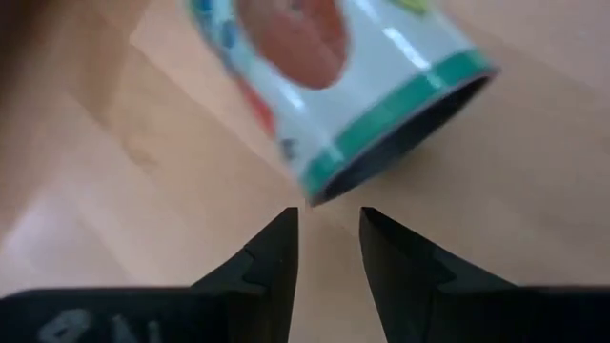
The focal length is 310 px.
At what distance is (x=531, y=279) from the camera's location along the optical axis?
0.105m

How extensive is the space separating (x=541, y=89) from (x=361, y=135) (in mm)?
84

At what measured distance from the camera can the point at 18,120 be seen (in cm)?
20.0

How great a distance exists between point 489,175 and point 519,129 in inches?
0.77

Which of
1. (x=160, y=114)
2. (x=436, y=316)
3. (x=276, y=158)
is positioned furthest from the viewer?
(x=160, y=114)

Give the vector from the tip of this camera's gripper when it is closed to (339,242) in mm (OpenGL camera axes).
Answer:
(4, -10, -18)

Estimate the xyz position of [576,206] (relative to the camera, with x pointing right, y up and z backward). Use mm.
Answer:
(91, -11, -102)

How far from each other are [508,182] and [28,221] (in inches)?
10.13

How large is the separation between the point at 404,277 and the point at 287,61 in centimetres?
5.8

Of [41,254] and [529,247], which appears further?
[41,254]

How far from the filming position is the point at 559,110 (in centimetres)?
10.6

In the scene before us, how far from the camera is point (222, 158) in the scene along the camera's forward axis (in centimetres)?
14.8

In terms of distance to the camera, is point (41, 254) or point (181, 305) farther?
point (41, 254)

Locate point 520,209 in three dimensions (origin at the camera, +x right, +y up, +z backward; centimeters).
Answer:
(7.6, -1.3, -10.7)

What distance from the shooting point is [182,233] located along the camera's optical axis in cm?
15.2

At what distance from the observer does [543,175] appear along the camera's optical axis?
10.6 centimetres

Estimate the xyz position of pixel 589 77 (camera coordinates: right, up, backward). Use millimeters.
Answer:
(96, 32, -104)

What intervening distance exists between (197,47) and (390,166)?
114 millimetres

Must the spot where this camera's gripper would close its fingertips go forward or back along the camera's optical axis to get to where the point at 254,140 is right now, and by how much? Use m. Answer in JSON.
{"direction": "forward", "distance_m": 0.034}

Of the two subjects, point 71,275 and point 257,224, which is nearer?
point 257,224

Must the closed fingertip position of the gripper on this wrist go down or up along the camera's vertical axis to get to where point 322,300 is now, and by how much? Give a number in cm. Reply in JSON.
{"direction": "down", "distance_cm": 3.4}

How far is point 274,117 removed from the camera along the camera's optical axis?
8.0cm

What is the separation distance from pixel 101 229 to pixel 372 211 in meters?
0.152

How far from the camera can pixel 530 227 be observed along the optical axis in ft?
0.348

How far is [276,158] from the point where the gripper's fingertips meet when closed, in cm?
4.5

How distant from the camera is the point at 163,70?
0.537ft

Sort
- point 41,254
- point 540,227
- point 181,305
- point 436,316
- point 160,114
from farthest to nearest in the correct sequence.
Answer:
point 41,254
point 160,114
point 540,227
point 436,316
point 181,305
